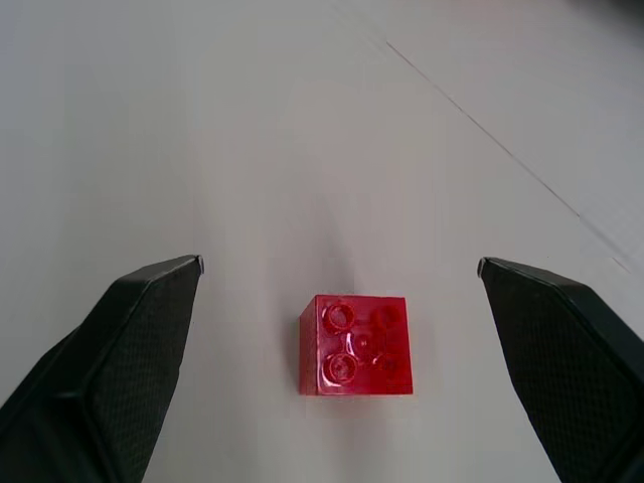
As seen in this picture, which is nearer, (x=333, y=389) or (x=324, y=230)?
(x=333, y=389)

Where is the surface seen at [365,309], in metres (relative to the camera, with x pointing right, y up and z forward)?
(0.015, -0.021, 0.124)

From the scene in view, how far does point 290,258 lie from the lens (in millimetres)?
160

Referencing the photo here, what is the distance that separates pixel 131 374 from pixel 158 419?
16mm

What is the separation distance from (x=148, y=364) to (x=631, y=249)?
252mm

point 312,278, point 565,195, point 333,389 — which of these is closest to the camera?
point 333,389

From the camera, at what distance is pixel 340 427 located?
0.440ft

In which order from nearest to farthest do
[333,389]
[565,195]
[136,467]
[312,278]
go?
[136,467] < [333,389] < [312,278] < [565,195]

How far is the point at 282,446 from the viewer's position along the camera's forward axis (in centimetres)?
12.8

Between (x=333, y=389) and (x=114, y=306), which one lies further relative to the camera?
(x=333, y=389)

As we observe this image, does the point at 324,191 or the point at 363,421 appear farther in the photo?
the point at 324,191

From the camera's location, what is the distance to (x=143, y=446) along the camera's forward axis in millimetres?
68

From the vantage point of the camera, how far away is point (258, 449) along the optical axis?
0.13m

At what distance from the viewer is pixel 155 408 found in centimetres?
7.2

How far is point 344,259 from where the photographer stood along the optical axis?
0.16m

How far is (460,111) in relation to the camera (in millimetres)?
236

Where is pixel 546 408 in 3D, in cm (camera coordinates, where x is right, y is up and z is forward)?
(4.2, -3.1, 7.2)

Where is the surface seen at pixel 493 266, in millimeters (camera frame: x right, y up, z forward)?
(41, -6, 93)

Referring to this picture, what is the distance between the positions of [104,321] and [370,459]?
105 millimetres

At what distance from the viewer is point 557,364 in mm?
69

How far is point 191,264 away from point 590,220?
0.724 feet

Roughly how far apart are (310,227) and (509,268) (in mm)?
94

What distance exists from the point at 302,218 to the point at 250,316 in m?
0.05
